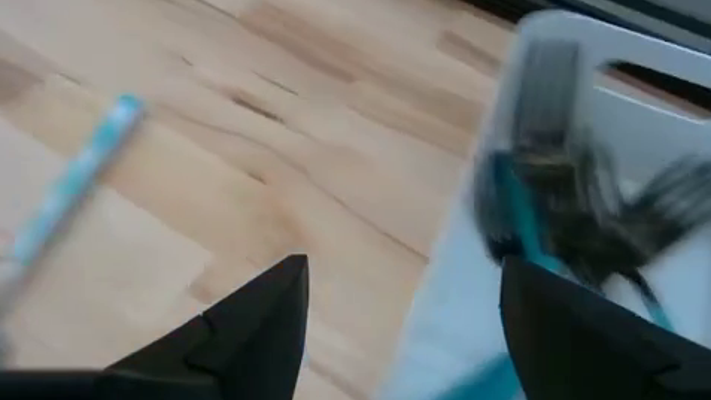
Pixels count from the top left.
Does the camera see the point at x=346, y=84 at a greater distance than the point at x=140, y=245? Yep
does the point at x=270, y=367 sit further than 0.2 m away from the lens Nope
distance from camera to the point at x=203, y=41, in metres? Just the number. 0.293
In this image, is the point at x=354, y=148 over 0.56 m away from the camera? Nope
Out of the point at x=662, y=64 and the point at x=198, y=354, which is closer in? point at x=198, y=354
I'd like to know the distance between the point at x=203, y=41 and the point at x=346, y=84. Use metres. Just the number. 0.093
